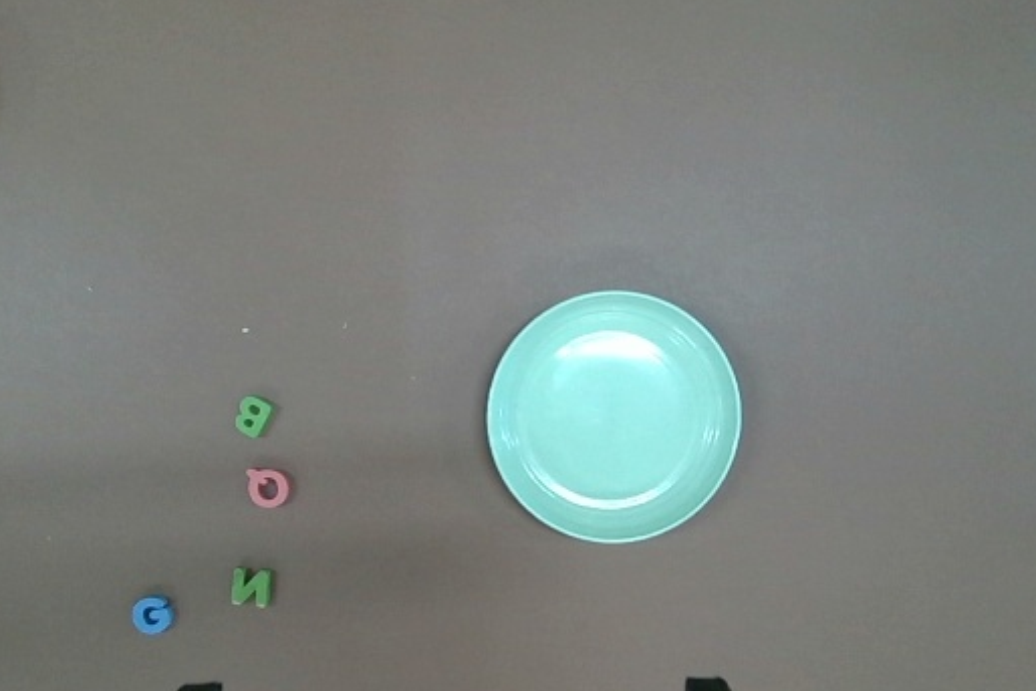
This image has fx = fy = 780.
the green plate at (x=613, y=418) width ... 19.8 cm
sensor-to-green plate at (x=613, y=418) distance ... 63.1 cm
